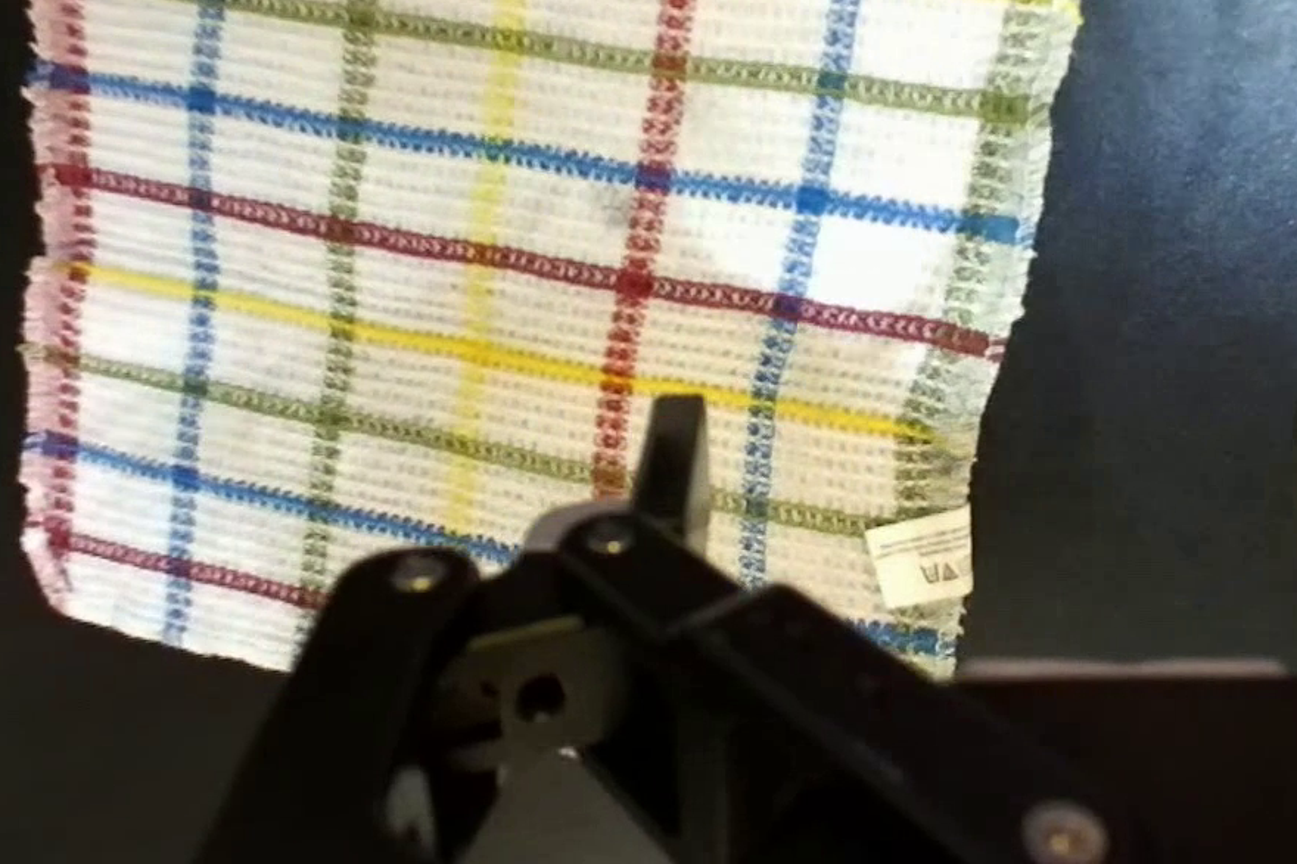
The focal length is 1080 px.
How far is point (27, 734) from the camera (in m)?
0.353
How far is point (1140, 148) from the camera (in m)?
0.267
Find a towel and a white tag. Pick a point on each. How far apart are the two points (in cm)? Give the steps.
Towel: pixel (445, 185), depth ≈ 29.6 cm
White tag: pixel (924, 556), depth ≈ 28.7 cm
Difference across the image ≈ 16.4 cm
Depth difference = 29.6 - 28.7 = 0.9 cm
Distance = √(difference across the image² + depth difference²) = √(16.4² + 0.9²) = 16.4 cm
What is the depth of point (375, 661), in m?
0.095
